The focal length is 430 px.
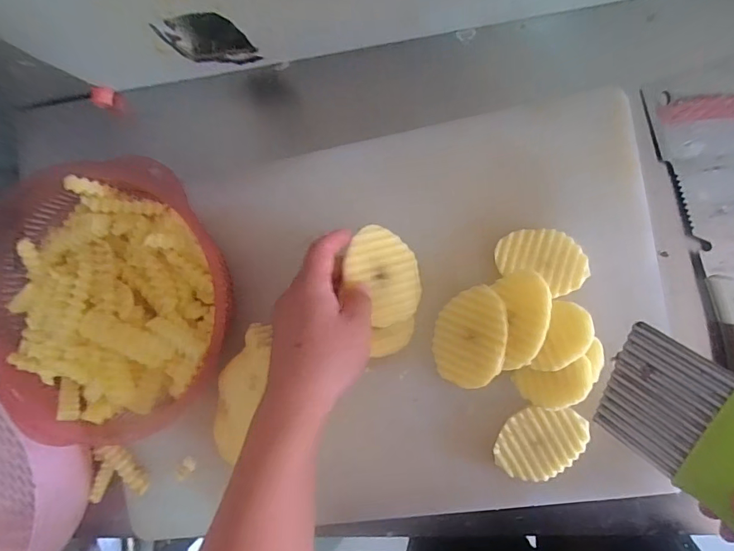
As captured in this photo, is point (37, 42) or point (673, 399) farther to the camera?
point (37, 42)

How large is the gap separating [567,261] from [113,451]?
0.497 m

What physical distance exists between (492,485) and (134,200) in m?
0.438

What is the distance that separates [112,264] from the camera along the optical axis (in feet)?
1.356

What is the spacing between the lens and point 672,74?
1.324 feet

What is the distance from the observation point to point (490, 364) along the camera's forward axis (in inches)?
14.11

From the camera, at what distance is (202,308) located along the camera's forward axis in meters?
0.418

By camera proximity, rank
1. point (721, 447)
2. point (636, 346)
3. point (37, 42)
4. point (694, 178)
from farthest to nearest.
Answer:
point (37, 42)
point (694, 178)
point (636, 346)
point (721, 447)

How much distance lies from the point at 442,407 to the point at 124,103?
0.509 metres

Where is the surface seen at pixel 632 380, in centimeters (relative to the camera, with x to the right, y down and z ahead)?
(19.5, 7.7, 29.9)

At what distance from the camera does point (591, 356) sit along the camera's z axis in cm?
34.9

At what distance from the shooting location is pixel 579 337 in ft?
1.129

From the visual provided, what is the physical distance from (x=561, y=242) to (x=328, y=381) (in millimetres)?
233

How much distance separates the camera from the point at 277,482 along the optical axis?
0.262m

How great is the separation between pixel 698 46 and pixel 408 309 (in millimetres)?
379

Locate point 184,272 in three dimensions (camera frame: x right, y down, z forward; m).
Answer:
(-0.160, -0.002, 0.399)

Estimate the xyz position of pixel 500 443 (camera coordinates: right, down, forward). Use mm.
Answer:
(122, 152, 379)

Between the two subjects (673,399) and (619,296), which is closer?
(673,399)

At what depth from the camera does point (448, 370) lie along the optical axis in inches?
14.95

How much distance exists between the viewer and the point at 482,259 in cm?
42.2

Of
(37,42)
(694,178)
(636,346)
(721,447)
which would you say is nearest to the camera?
(721,447)

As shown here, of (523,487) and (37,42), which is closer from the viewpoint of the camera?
(523,487)

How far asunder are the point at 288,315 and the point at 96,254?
0.710ft
